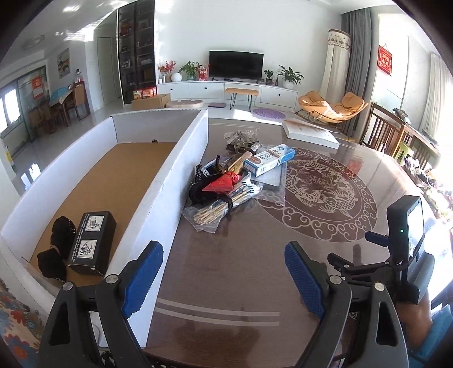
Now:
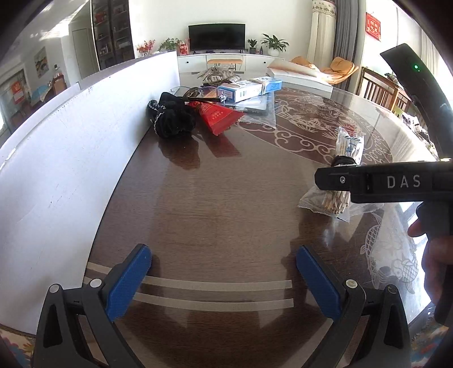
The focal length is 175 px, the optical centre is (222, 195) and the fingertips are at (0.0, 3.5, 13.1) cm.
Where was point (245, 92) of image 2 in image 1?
[265, 168]
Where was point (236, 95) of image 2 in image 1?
[258, 171]
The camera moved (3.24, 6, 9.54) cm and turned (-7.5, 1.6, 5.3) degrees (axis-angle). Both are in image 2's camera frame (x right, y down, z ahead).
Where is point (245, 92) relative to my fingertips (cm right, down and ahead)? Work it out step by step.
In image 1: (265, 168)
Lens distortion: too large to triangulate
Depth by eye ≈ 25.2 cm
Right of the camera ≈ 3.8 cm
Down from the camera ≈ -17.1 cm
Offset = (right, down, depth) − fingertips = (3.8, -17.1, 25.2) − (0.0, 3.5, 13.1) = (3.8, -20.6, 12.1) cm
Between the fingers? no
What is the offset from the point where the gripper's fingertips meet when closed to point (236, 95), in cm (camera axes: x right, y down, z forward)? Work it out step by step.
In image 1: (258, 171)
Lens distortion: too large to triangulate
Depth by eye ≈ 24.4 cm
Right of the camera ≈ 2.3 cm
Down from the camera ≈ -15.9 cm
Offset = (right, down, depth) − fingertips = (2.3, -15.9, 24.4) − (0.0, 3.5, 13.1) = (2.3, -19.4, 11.3) cm
Between the fingers? no
